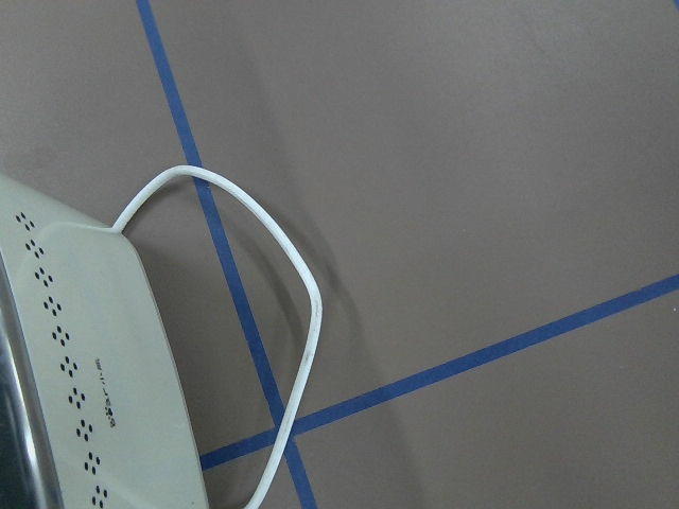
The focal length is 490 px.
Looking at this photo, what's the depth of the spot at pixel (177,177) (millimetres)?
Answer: Roughly 373mm.
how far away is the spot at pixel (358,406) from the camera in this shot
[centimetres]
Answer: 34.4cm.
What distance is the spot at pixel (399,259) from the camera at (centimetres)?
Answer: 36.0cm from the camera.
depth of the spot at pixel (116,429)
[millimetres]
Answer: 223mm or so.
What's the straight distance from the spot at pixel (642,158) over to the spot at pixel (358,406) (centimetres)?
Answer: It comes to 28.1cm.
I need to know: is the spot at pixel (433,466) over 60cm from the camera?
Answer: no
